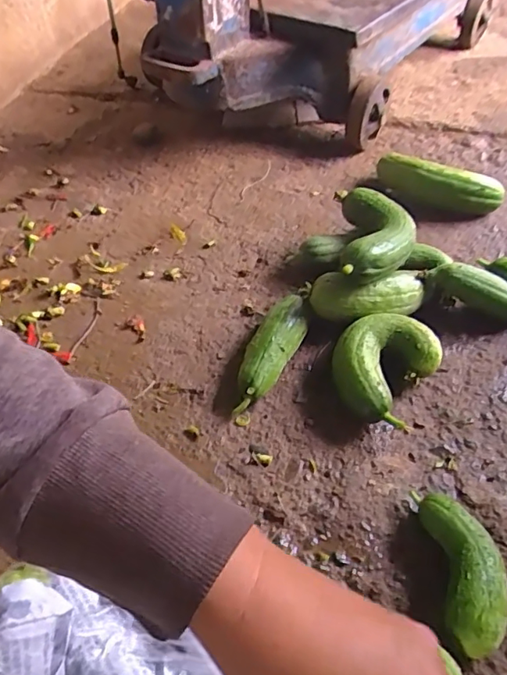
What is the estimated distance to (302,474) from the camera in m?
0.56

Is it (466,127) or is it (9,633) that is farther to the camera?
(466,127)

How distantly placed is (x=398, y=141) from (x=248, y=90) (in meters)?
0.32

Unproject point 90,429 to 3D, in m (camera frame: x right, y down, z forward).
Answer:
(-0.067, 0.038, 0.214)

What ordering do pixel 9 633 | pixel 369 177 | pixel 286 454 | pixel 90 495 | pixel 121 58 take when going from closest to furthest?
pixel 90 495, pixel 9 633, pixel 286 454, pixel 369 177, pixel 121 58

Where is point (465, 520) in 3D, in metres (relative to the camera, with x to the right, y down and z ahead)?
(0.198, 0.171, 0.489)

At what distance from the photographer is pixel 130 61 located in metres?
1.19

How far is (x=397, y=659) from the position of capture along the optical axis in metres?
0.20

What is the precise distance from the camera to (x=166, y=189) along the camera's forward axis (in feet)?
2.97

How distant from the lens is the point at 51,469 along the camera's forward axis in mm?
202

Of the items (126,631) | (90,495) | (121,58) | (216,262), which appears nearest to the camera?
(90,495)

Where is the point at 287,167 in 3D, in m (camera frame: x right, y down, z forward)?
(0.061, -0.304, 0.935)

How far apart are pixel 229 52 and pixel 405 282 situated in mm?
486

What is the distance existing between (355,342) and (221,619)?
1.460 feet

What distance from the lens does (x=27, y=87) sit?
48.14 inches

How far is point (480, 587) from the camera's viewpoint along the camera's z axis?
441 millimetres

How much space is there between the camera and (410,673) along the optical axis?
0.19 m

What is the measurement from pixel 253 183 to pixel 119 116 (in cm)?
39.2

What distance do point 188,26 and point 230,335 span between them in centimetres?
50.8

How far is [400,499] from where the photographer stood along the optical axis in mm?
543

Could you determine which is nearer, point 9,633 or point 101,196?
point 9,633

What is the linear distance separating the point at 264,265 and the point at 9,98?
2.462 ft

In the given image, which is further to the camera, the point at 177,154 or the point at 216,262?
the point at 177,154
